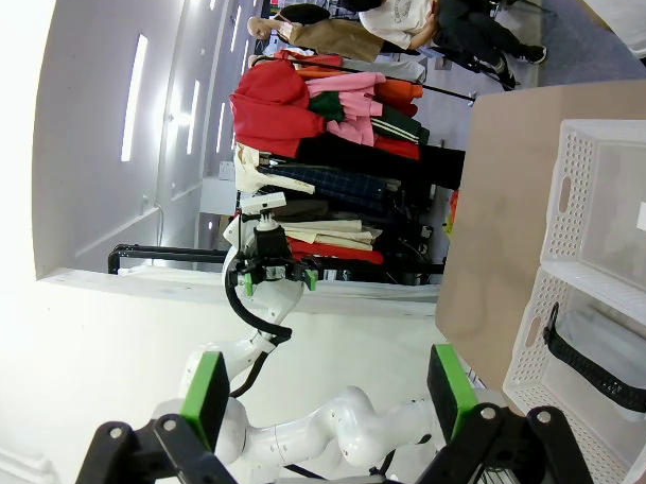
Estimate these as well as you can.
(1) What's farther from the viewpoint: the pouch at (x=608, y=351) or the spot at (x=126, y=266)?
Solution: The spot at (x=126, y=266).
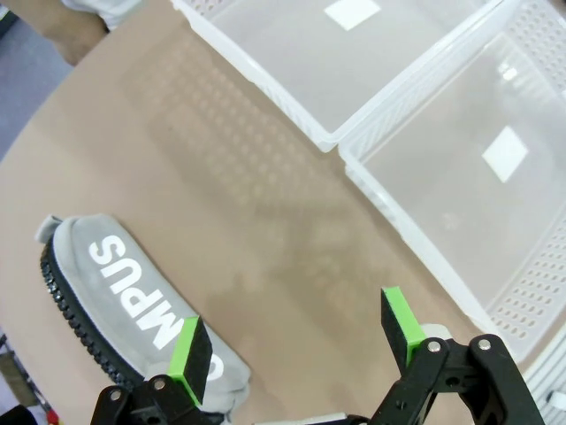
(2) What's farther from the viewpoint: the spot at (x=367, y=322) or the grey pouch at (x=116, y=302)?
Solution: The spot at (x=367, y=322).
